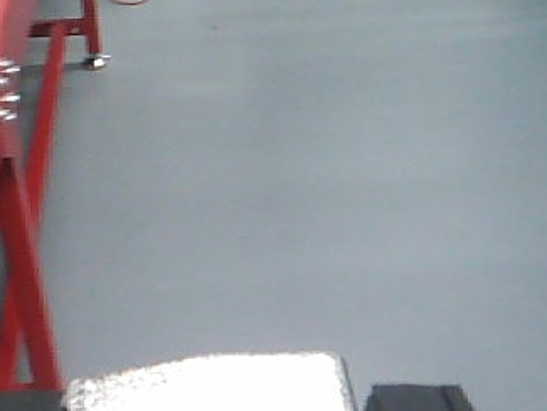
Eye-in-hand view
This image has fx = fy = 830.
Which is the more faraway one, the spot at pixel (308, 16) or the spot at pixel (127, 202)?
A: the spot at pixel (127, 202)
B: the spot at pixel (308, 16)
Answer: B
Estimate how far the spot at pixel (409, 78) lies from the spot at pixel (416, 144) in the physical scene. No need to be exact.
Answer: 0.3 m
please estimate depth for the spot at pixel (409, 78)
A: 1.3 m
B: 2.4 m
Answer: B
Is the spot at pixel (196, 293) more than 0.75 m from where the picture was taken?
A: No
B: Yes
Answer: B
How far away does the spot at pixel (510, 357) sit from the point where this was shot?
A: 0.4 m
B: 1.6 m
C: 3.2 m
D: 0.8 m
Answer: B
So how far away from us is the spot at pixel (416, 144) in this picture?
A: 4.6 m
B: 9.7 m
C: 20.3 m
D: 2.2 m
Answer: D
